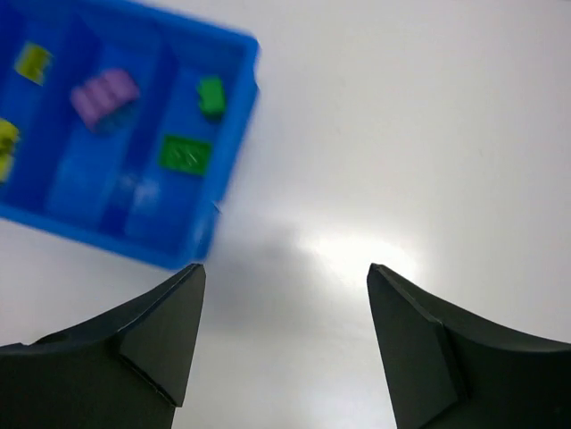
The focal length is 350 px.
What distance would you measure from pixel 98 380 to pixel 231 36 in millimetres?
282

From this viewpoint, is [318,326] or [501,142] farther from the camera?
[501,142]

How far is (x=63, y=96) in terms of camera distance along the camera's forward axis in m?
0.32

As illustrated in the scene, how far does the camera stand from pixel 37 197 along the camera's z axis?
0.32 meters

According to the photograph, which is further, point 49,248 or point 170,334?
point 49,248

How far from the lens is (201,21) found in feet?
0.93

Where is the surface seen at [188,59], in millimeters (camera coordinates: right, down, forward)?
(-100, -154, 336)

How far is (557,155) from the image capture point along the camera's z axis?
370 mm

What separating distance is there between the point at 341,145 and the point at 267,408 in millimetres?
271

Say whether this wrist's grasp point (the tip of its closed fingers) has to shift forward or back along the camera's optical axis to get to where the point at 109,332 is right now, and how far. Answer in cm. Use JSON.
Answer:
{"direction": "back", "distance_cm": 7.2}

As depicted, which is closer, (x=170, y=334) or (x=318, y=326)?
(x=170, y=334)

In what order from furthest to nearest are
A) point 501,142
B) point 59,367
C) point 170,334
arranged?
1. point 501,142
2. point 170,334
3. point 59,367

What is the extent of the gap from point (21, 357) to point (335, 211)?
1.054 feet

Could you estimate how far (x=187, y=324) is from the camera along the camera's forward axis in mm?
123

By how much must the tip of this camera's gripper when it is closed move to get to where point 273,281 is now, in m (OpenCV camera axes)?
(-0.016, 0.041, 0.199)

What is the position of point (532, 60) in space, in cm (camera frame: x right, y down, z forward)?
(26.1, -17.2, 37.7)

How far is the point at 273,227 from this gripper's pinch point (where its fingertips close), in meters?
0.20

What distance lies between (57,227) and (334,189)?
24.3 cm

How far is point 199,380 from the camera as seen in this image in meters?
0.34

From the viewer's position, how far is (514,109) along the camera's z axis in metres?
0.37

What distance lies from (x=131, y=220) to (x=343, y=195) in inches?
8.33

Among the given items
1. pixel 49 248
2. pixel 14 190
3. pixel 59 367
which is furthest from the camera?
pixel 49 248

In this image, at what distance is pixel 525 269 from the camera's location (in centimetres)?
35.9

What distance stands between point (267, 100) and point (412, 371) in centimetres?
31.9

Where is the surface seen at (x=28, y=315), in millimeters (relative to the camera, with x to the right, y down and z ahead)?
(-256, 93, 337)

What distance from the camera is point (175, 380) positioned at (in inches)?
4.31

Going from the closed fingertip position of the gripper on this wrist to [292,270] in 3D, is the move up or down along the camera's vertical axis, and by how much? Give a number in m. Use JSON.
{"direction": "down", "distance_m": 0.030}
